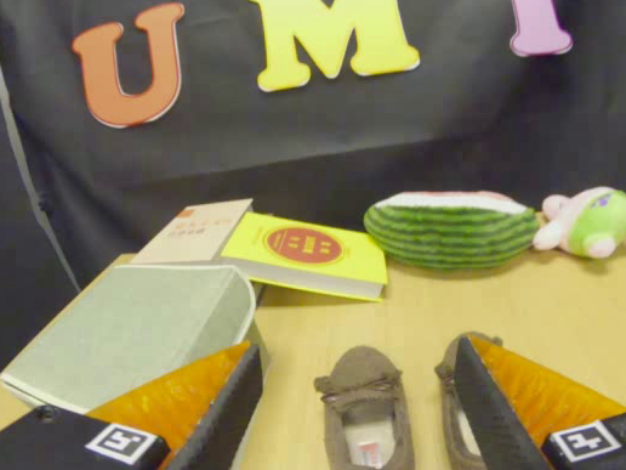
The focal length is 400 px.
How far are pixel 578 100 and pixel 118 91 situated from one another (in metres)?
1.13

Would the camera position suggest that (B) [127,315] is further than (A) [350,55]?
No

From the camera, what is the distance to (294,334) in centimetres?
58.1

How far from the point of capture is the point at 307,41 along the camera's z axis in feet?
2.58

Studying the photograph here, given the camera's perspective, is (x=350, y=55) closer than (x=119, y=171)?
Yes

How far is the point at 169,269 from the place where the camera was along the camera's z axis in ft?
1.55

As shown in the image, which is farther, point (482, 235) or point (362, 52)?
point (362, 52)

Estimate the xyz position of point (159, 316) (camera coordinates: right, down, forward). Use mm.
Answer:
(-155, 96, 375)

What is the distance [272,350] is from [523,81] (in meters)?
0.80

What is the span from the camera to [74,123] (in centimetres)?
91.2

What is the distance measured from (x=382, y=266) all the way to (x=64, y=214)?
0.94 meters

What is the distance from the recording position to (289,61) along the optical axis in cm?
80.9

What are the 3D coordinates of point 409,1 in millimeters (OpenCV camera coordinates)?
(200, -584, 713)

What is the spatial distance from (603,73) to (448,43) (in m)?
0.40

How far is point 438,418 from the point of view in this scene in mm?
372

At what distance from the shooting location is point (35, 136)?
928mm

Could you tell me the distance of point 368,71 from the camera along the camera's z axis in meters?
0.79

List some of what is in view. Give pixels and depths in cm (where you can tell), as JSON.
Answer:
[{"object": "small plush toy", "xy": [595, 221], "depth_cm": 49.9}, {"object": "ribbed green watermelon toy", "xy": [449, 230], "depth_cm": 59.9}, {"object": "storage box", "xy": [126, 334]}]
